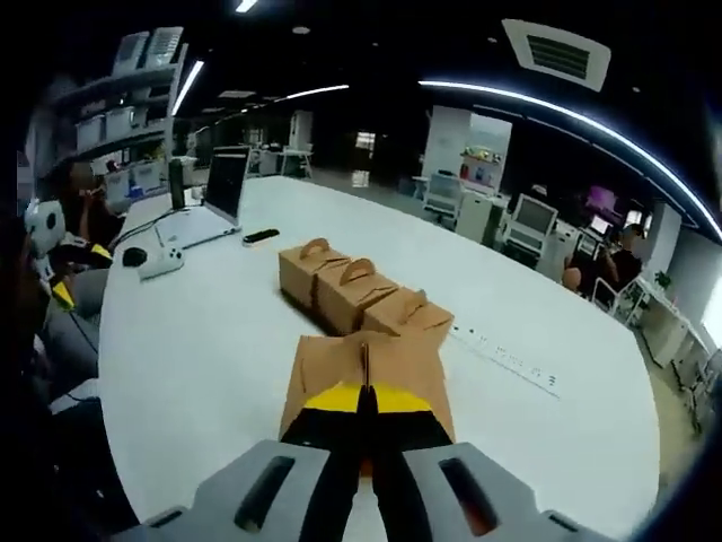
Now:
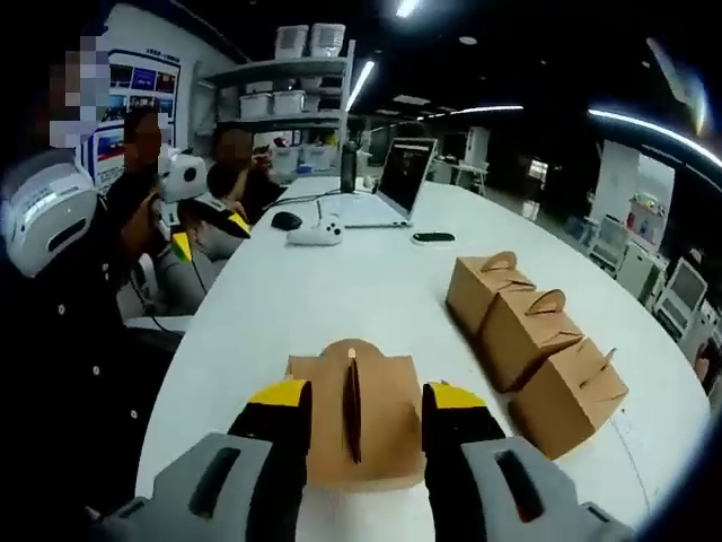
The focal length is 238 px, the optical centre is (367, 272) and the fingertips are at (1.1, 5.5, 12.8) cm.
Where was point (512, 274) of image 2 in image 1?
[328, 254]
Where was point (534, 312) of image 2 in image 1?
[346, 280]
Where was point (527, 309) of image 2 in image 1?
[340, 280]
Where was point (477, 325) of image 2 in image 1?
[310, 301]
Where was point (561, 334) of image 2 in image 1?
[375, 291]
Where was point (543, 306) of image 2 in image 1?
[352, 274]
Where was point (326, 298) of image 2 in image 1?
[188, 319]
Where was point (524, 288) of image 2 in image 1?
[338, 263]
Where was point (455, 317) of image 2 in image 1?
[291, 300]
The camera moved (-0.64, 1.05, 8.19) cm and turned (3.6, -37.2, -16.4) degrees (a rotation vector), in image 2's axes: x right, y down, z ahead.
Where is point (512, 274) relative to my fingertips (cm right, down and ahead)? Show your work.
Match in image 1: (328, 254)
Lens distortion: too large to triangulate
Depth ≈ 29.5 cm
Right of the camera ≈ 20.8 cm
Down from the camera ≈ 0.4 cm
Offset = (right, down, depth) − fingertips = (20.8, 0.4, 29.5) − (1.1, 5.5, 12.8) = (19.7, -5.1, 16.7) cm
Between the fingers? no
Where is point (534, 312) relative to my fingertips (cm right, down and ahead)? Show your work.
Match in image 1: (346, 280)
Lens distortion: too large to triangulate
Depth ≈ 21.9 cm
Right of the camera ≈ 18.9 cm
Down from the camera ≈ 4.5 cm
Offset = (right, down, depth) − fingertips = (18.9, 4.5, 21.9) − (1.1, 5.5, 12.8) = (17.8, -1.0, 9.1) cm
Between the fingers? no
